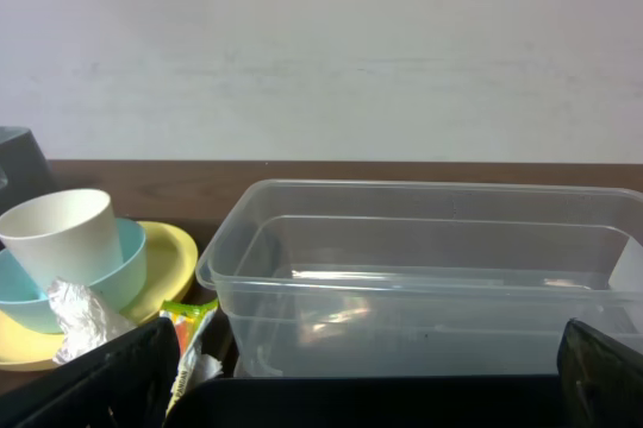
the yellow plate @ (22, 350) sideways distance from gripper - Left by 0.26 meters.
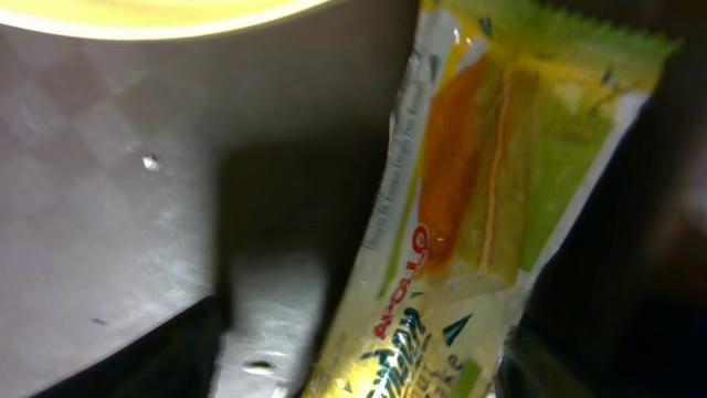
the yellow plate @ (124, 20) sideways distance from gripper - Left by 0.05 meters.
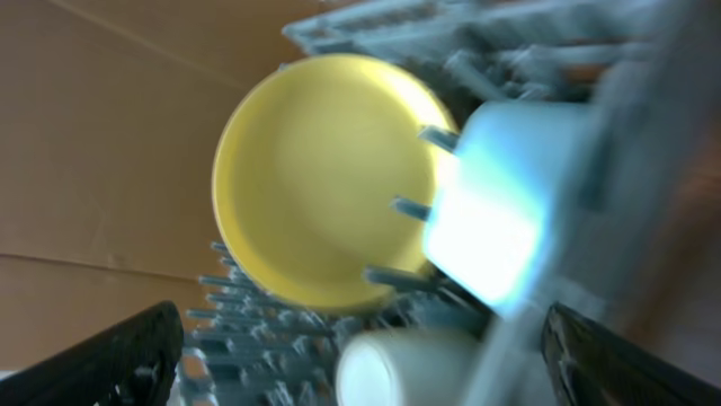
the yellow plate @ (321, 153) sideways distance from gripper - Left by 0.03 meters.
